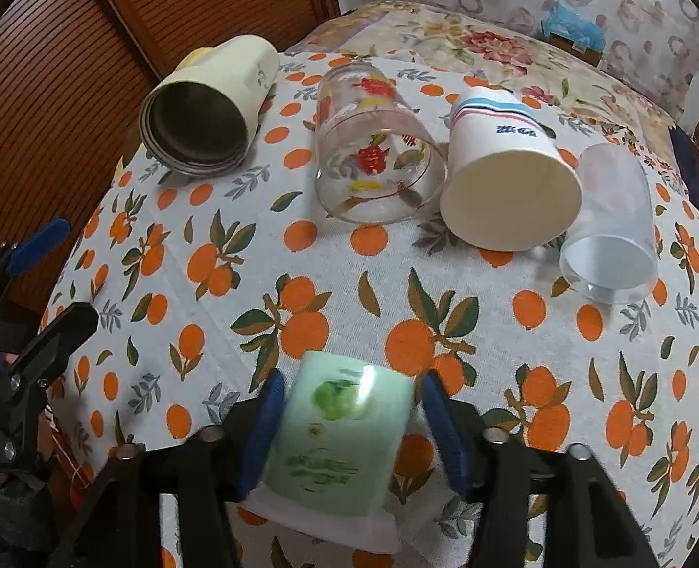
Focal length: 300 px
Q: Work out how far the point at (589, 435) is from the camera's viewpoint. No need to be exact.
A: roughly 0.11 metres
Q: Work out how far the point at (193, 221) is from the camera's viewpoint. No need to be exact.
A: roughly 0.20 metres
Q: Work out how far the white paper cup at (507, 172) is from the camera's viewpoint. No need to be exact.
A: roughly 0.11 metres
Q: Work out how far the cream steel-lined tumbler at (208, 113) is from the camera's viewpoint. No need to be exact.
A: roughly 0.21 metres
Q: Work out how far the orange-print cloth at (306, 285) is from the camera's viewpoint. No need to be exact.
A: roughly 0.17 metres
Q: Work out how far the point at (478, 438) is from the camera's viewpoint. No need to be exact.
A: roughly 0.07 metres
